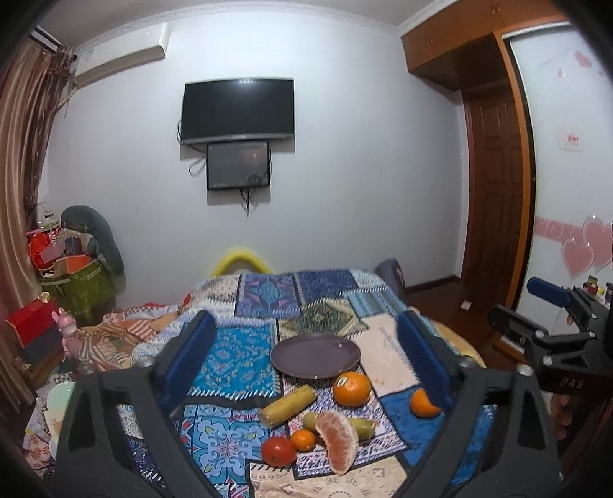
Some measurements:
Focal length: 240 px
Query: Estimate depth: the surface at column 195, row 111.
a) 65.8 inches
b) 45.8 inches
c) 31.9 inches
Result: b
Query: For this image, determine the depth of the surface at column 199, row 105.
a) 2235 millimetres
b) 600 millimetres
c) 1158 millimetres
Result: c
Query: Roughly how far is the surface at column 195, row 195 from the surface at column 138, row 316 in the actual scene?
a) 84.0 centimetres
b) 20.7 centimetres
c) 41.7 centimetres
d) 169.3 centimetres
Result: a
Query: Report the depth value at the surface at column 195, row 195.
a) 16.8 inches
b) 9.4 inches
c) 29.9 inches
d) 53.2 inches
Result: d
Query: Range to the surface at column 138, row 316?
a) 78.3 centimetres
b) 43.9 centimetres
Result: a
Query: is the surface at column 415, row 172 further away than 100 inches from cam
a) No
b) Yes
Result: a
